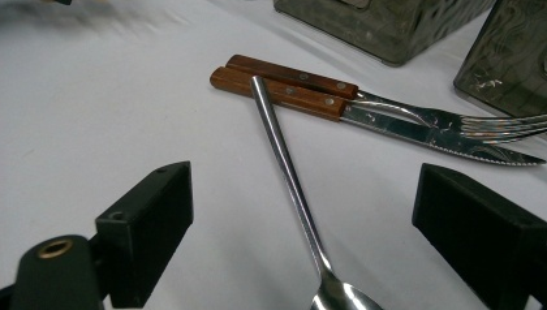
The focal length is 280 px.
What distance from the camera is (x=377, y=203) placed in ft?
0.462

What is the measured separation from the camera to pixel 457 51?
217 mm

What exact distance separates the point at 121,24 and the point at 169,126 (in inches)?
7.04

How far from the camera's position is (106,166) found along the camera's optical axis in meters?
0.169

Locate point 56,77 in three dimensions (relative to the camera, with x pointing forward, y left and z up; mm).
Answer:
(235, 181, 65)

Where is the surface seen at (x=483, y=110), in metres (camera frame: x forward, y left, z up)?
(0.176, -0.132, 0.028)

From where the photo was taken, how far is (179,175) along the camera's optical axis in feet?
0.273

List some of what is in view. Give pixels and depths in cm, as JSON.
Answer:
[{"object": "metal spoon", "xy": [292, 188], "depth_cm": 14.9}]

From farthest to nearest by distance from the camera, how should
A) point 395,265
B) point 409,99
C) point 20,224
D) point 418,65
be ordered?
point 418,65 → point 409,99 → point 20,224 → point 395,265

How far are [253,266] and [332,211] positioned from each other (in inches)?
1.81

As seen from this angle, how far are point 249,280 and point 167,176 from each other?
0.066 metres

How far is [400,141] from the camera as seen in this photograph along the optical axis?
0.165 meters

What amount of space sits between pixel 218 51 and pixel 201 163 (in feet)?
0.397

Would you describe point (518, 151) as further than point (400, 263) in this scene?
Yes

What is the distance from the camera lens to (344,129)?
0.571 ft

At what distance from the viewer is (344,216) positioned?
0.138m

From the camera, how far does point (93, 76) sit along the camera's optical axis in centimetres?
23.3
